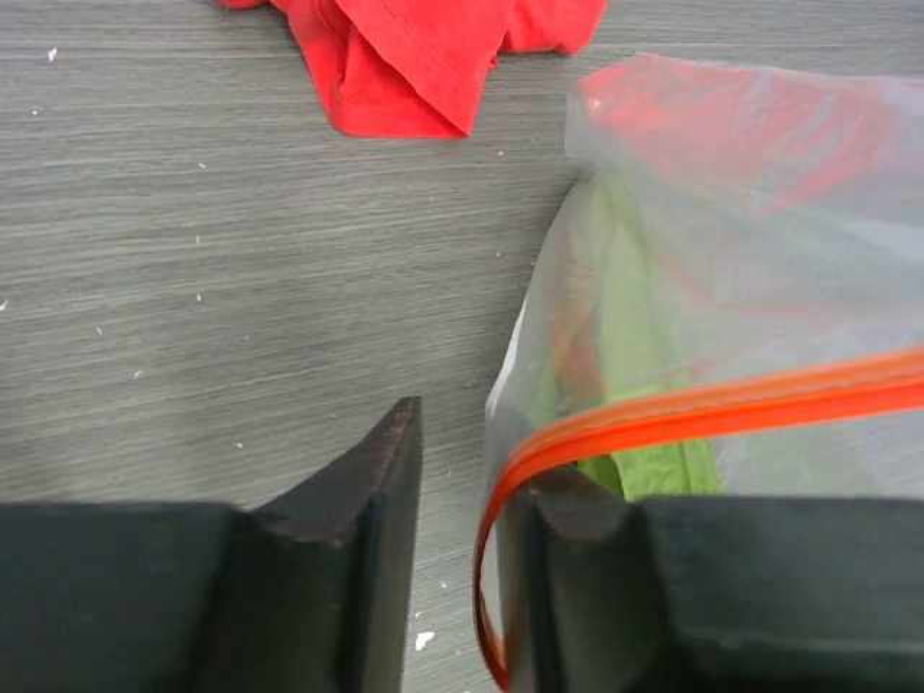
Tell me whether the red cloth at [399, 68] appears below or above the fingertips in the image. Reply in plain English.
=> In the image, the red cloth at [399, 68] is above the fingertips.
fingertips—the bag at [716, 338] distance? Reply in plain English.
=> Distance from the claw tips to the bag at [716, 338] is estimated at 243 mm.
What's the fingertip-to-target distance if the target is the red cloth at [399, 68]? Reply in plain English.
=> The gap from the gripper tips to the red cloth at [399, 68] is around 190 mm.
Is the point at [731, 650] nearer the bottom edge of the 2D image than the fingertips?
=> Yes.
